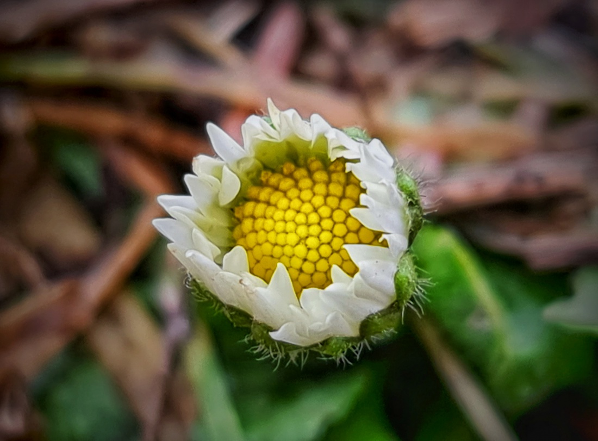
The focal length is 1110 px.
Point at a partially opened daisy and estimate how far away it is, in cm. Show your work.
Pixel: (299, 233)
Endpoints: (193, 163), (406, 305)
Apparent span = √((406 - 193)² + (305 - 163)²) = 256 px
Real span ≈ 1.2 cm
Depth = focal length · real span / apparent span = 1110 · 1.2 / 256 = 5.2 cm
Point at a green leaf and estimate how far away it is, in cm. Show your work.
Pixel: (500, 321)
Endpoints: (421, 233), (559, 385)
Apparent span = √((559 - 421)² + (385 - 233)²) = 205 px
Real span ≈ 1.2 cm
Depth = focal length · real span / apparent span = 1110 · 1.2 / 205 = 6.5 cm
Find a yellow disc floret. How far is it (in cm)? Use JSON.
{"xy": [302, 222], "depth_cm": 5.2}
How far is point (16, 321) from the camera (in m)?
0.069
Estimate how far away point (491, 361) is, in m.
0.063
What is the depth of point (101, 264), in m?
0.071
